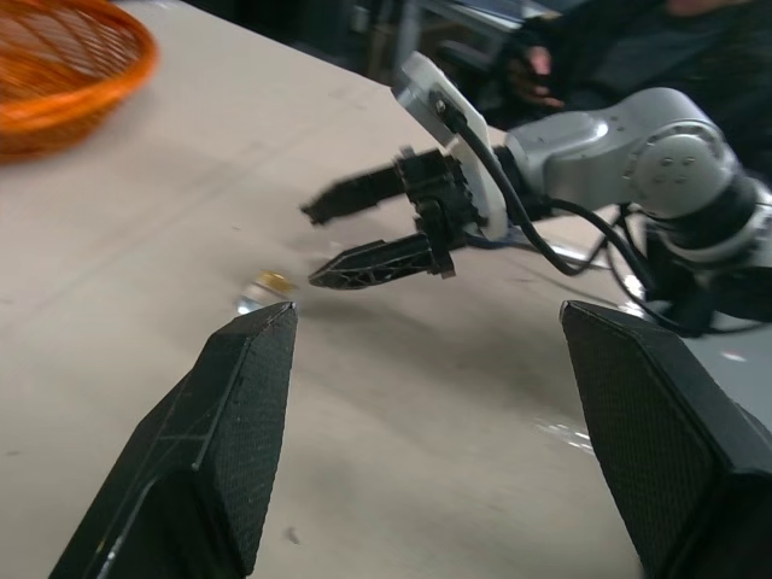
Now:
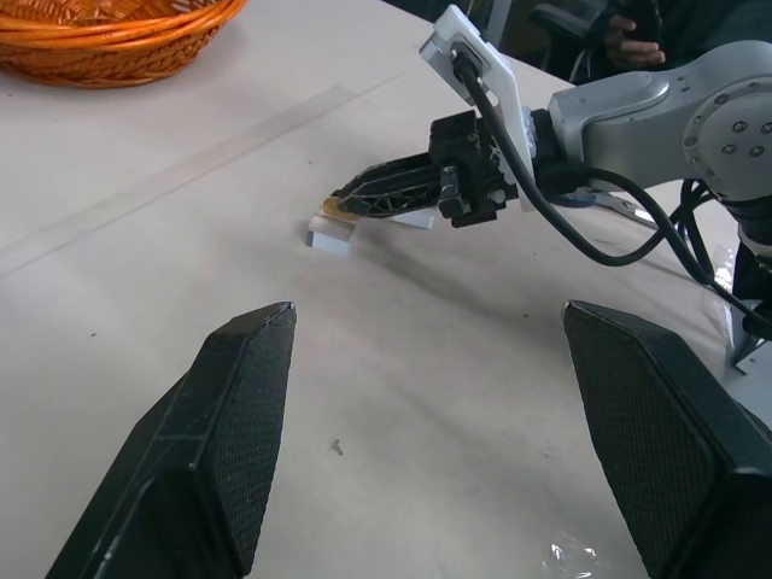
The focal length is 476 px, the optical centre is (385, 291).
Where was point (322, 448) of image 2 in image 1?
[277, 536]
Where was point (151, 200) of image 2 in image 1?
[70, 287]
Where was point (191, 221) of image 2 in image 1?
[116, 306]
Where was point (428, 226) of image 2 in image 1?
hidden
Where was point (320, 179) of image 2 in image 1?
[249, 246]
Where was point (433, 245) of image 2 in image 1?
[367, 303]
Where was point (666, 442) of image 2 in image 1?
on the gripper
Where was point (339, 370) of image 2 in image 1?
[287, 450]
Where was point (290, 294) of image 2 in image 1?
hidden
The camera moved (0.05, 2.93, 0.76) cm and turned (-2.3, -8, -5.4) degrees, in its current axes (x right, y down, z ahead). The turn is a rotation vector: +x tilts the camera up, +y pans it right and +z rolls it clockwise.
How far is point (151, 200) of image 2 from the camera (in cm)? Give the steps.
In image 1: (70, 287)
Lens distortion: small
With the camera's turn undone = (70, 287) rotated by (2.3, 8, 5.4) degrees = (160, 244)
Shift in y = 244 - 200 = 44 px
Pixels from centre = 244 - 291 = -47 px
Depth = (focal length * move down - pixels from centre * move ahead) / shift = (476 * 2.93 - (-47) * 0.76) / 44 = (1394.68 - (-35.72)) / 44 = 1430.4 / 44 = 32.5 cm
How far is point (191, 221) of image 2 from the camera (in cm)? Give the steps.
In image 1: (116, 306)
Lens distortion: small
With the camera's turn undone = (116, 306) rotated by (2.3, 8, 5.4) degrees = (198, 266)
Shift in y = 266 - 221 = 45 px
Pixels from centre = 266 - 291 = -25 px
Depth = (focal length * move down - pixels from centre * move ahead) / shift = (476 * 2.93 - (-25) * 0.76) / 45 = (1394.68 - (-19)) / 45 = 1413.68 / 45 = 31.4 cm
